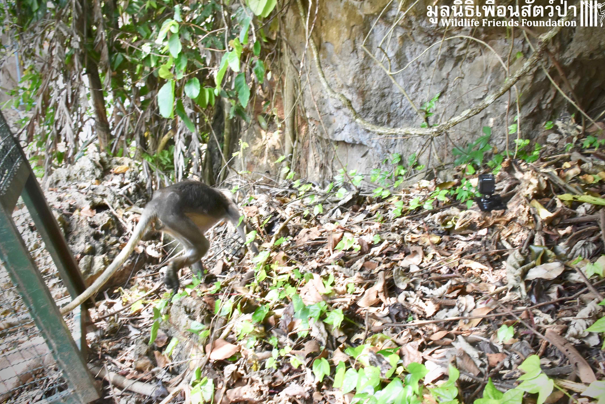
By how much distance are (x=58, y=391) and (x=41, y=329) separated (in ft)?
2.27

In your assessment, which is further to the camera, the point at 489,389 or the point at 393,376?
the point at 393,376

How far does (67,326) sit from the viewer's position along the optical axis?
273 centimetres

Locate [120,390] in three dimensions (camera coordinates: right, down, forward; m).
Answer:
(-1.27, 1.32, 2.95)

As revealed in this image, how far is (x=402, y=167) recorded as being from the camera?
4.05 meters

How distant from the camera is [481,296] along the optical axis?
253cm

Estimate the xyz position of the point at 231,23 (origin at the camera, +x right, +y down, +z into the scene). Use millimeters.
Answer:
(-804, -2028, 4731)

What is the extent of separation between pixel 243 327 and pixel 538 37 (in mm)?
3219

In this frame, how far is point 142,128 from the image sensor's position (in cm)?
573

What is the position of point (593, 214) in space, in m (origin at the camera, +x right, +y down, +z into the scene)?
(1.89, 0.08, 2.68)

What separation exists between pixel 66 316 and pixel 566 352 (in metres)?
3.81

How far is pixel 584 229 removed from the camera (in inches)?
102

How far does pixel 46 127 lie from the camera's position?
18.7 feet

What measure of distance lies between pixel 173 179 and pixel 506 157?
13.7ft

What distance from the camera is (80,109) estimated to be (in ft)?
18.7

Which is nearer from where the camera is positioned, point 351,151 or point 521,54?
point 521,54

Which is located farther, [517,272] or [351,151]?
[351,151]

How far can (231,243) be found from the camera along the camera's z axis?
174 inches

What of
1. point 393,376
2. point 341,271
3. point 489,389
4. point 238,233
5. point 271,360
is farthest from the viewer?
point 238,233

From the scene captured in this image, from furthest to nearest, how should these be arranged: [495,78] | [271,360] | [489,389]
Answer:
[495,78] > [271,360] > [489,389]

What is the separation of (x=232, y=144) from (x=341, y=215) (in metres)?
2.60

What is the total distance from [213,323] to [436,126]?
2158mm

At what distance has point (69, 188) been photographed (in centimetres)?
486
